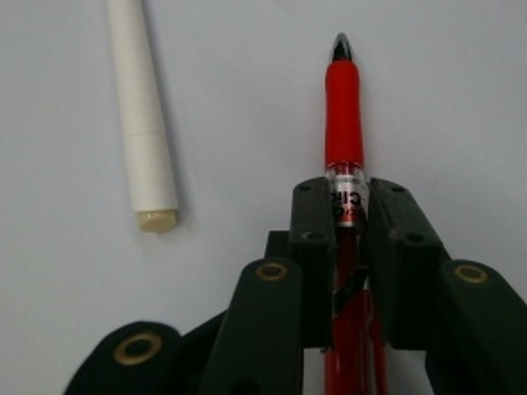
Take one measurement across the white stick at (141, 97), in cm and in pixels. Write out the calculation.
True size ≈ 1.3 cm
Edges: (118, 101), (159, 95)
Apparent size = √((159 − 118)² + (101 − 95)²) = 41 px
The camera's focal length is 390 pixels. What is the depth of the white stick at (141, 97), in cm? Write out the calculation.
Depth = focal length × true size ÷ apparent size = 390 × 1.3 ÷ 41 = 12.4 cm
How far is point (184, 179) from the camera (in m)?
0.124
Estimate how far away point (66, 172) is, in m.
0.127
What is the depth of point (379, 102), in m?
0.135
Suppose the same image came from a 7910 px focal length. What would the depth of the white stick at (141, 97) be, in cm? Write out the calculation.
Depth = focal length × true size ÷ apparent size = 7910 × 1.3 ÷ 41 = 250.8 cm
